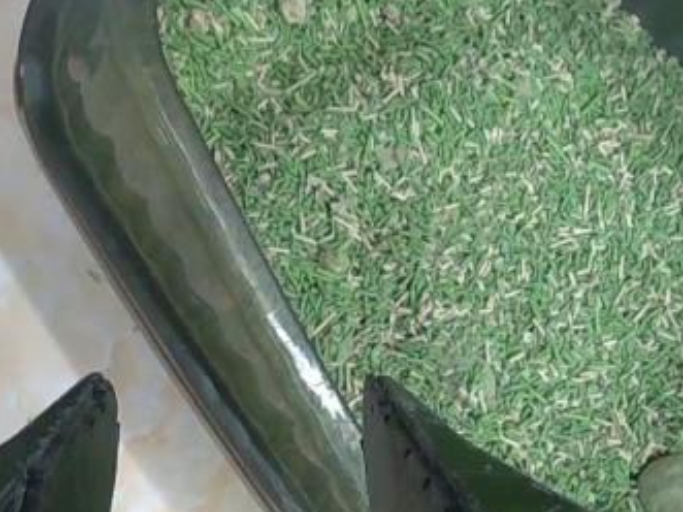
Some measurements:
please estimate depth for the surface at (x=415, y=426)
Answer in centimeters. Answer in a sentence.

From where the picture was taken, the surface at (x=415, y=426) is about 11.7 cm away.

Say which is more distant from the camera: the surface at (x=52, y=484) or the surface at (x=106, y=124). Answer in a sentence.

Comparing the surface at (x=106, y=124) and the surface at (x=52, y=484), the more distant object is the surface at (x=106, y=124).

The surface at (x=139, y=3) — depth in centimeters? Answer in a sentence.

The distance from the camera to the surface at (x=139, y=3) is 19.1 cm.

Who's farther from the camera here, the surface at (x=580, y=288) or the surface at (x=409, y=416)? Answer in a sentence.

Of the surface at (x=580, y=288) and the surface at (x=409, y=416), the more remote from the camera is the surface at (x=580, y=288).

What's the camera depth reading for the surface at (x=223, y=345) in centimeters? Answer in a sentence.

From where the picture was taken, the surface at (x=223, y=345) is about 22.2 cm away.

Determine the distance from the surface at (x=415, y=426) to the surface at (x=409, y=416). Answer in centimeters. Answer in a sentence.

The direct distance between the surface at (x=415, y=426) and the surface at (x=409, y=416) works out to 0.4 cm.

